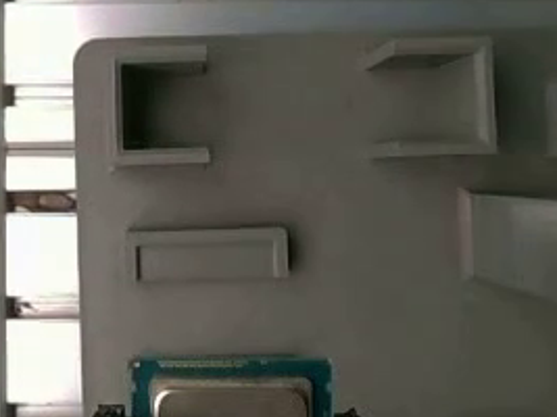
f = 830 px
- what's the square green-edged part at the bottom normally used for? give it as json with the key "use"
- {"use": "processing instructions in a computer"}
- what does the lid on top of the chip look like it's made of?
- it looks like metal.
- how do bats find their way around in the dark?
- most of them use echolocation, making high-pitched sounds and listening for the echoes.
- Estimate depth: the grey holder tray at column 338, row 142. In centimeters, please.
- 30.9 cm
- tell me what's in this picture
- a grey surface with several raised grey holders on it, and a computer chip with a metal lid partly in view at the bottom edge.
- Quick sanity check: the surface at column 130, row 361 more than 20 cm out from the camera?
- yes
